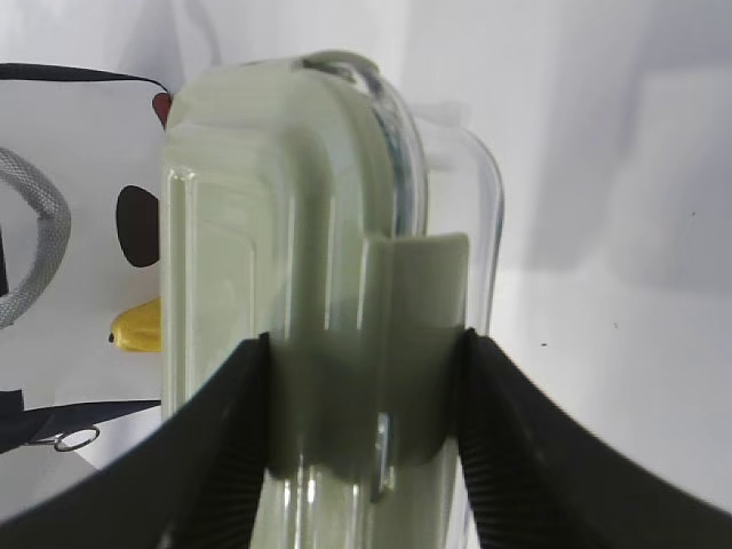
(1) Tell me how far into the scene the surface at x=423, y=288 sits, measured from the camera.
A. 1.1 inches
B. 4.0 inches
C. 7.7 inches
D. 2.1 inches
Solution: B
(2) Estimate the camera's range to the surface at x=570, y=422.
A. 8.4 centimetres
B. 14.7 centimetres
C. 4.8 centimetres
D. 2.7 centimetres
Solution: A
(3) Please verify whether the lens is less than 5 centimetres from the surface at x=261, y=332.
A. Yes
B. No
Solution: B
